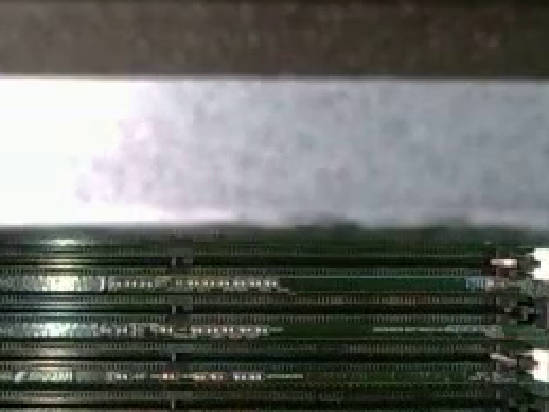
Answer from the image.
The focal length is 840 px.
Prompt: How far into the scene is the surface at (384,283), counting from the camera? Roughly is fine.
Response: roughly 183 millimeters

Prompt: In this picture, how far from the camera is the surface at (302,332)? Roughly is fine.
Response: roughly 184 millimeters

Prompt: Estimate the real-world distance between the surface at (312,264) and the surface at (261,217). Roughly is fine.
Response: roughly 147 millimeters

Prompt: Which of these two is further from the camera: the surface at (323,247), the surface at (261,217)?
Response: the surface at (323,247)

